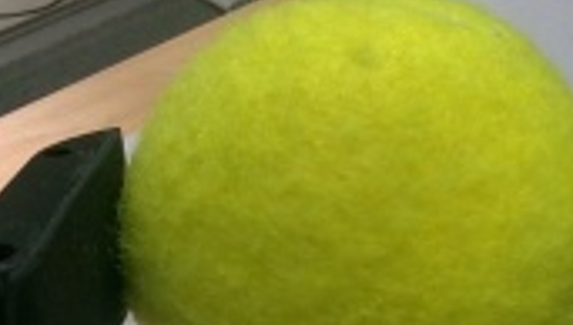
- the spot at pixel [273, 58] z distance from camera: 3.6 inches.
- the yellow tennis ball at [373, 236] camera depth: 3.3 inches.
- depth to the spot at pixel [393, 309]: 3.3 inches.
